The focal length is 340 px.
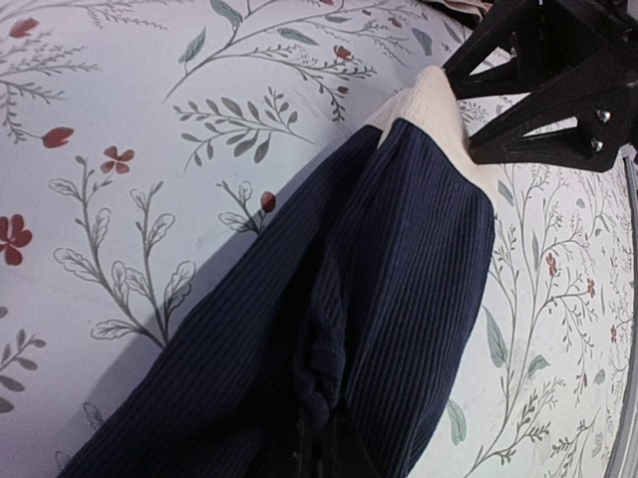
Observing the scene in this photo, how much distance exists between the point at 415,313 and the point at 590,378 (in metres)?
0.203

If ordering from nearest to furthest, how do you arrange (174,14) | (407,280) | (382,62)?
1. (407,280)
2. (174,14)
3. (382,62)

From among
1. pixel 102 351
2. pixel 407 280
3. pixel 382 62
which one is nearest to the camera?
pixel 102 351

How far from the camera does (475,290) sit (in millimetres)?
116

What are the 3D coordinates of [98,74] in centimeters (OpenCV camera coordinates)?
(-8.7, -6.4, 10.6)

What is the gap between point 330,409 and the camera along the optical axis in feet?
0.261

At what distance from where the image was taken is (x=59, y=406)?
0.070m

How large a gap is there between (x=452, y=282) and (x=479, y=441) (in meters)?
0.083

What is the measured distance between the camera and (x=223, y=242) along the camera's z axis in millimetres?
108

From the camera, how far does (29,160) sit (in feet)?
0.283

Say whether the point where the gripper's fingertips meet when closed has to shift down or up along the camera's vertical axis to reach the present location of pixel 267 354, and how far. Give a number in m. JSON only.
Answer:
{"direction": "up", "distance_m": 0.017}

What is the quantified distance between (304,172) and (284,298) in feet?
0.169

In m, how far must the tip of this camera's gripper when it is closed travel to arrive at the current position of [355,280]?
0.041

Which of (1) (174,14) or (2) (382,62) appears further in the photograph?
(2) (382,62)

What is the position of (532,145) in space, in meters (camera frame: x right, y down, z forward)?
(0.098, -0.040, 0.128)

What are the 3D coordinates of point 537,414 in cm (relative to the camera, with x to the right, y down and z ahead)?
(12.3, 10.0, 14.3)

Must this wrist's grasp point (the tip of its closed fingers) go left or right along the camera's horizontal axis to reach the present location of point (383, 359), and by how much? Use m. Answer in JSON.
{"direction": "right", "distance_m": 0.020}

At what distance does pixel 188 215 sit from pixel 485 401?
0.486 ft

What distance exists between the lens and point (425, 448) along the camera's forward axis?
0.346 feet

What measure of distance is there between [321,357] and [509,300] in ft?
0.395

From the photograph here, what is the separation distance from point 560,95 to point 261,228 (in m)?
0.127

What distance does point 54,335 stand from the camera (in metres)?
0.076

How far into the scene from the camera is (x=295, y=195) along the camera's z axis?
116mm

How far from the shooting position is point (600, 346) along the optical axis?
196 mm

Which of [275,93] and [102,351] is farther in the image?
[275,93]

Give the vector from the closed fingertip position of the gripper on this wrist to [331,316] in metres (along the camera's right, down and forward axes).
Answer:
(0.004, -0.028, 0.005)
